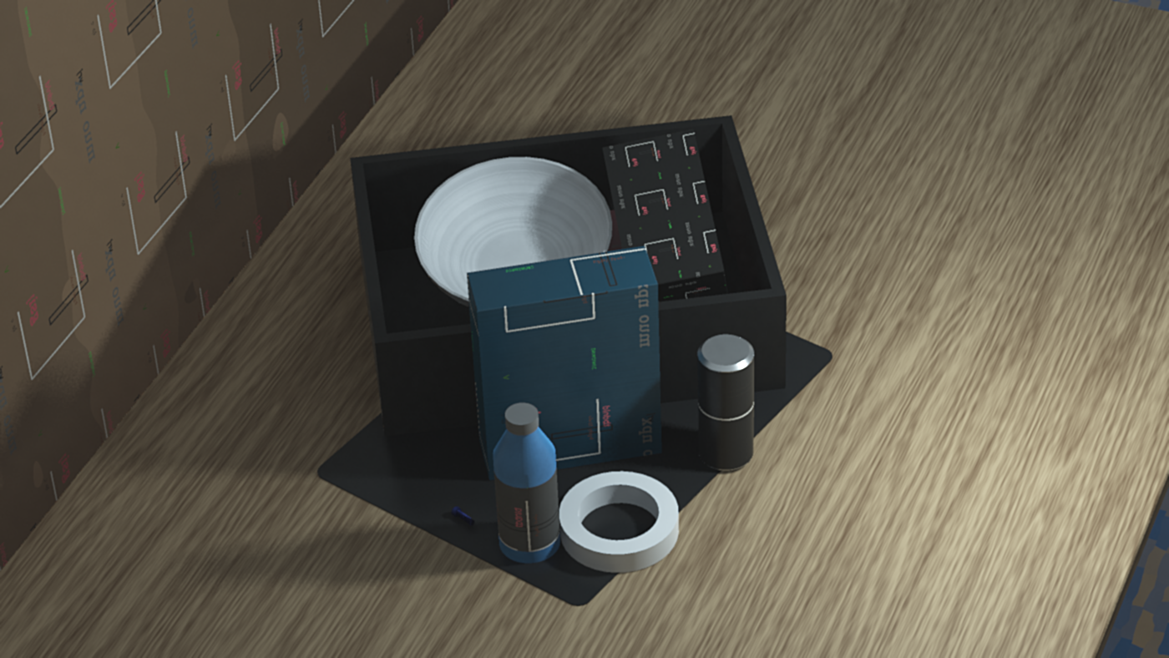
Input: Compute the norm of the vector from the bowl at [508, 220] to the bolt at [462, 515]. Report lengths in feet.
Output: About 1.2 feet.
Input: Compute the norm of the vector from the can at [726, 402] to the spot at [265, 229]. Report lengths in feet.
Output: About 2.6 feet.
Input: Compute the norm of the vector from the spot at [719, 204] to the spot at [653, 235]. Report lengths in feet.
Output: About 0.9 feet.
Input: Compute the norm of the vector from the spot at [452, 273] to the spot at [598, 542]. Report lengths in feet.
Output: About 1.2 feet.
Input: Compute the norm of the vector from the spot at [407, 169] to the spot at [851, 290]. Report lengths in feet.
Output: About 1.6 feet.
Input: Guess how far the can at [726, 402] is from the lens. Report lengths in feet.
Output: Roughly 9.1 feet from the viewpoint.
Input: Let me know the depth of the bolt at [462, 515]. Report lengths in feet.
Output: It's 9.2 feet away.
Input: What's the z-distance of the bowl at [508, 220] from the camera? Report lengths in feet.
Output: Close to 9.9 feet.
